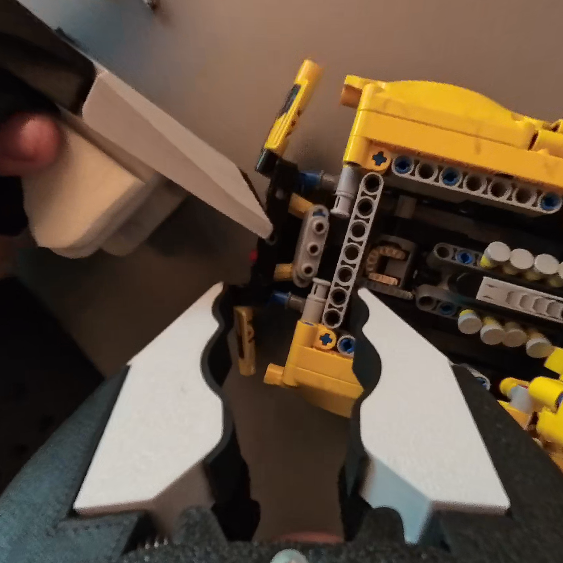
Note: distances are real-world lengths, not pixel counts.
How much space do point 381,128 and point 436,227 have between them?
0.041m

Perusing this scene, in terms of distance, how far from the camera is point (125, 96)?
11.1 centimetres

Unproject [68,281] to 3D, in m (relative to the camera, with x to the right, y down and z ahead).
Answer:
(-0.112, 0.001, 0.197)

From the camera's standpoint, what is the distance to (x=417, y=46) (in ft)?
0.538

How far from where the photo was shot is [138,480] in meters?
0.063

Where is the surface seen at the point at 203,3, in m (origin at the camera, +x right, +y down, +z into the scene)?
(-0.034, -0.123, 0.180)

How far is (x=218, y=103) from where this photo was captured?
7.08 inches

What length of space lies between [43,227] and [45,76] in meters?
0.044

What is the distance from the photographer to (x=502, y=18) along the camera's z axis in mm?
158

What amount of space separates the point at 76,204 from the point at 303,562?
0.398 ft

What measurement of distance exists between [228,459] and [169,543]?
1.7 centimetres

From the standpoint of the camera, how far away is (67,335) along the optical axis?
0.643ft

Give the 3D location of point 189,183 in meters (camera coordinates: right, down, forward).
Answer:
(-0.029, -0.030, 0.120)

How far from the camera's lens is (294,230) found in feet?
0.487

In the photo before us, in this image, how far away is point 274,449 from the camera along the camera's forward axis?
0.179 meters

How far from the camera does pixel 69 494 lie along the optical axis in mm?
61
